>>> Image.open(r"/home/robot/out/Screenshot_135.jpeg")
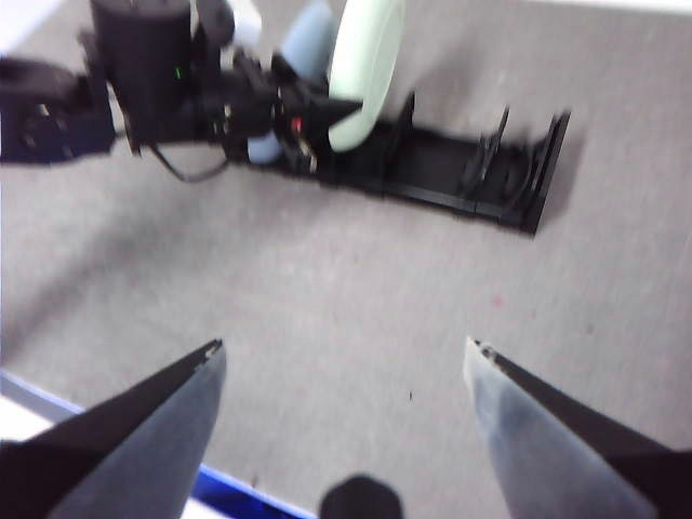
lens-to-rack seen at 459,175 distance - 58.1 cm.
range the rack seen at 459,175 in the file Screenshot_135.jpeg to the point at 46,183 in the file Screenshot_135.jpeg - 55.4 cm.
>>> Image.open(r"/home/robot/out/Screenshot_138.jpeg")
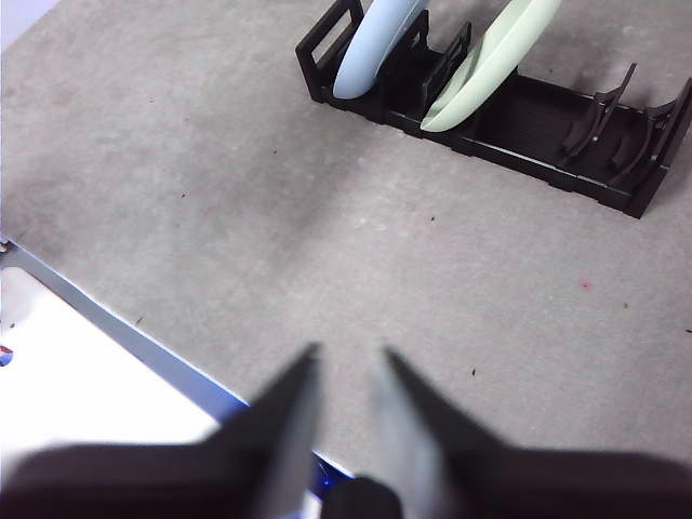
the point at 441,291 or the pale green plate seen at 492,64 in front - The pale green plate seen at 492,64.
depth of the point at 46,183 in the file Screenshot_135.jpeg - 67.1 cm.
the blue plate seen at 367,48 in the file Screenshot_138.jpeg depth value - 46.2 cm.
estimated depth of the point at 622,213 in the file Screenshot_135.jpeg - 53.2 cm.
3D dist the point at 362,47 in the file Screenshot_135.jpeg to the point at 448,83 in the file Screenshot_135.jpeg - 24.5 cm.
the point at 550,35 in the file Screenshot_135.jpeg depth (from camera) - 69.0 cm.
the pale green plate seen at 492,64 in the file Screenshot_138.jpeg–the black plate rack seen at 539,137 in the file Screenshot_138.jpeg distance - 15.2 cm.
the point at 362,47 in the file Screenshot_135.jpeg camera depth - 46.0 cm.
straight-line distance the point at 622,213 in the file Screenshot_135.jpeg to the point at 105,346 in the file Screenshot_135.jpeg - 57.9 cm.
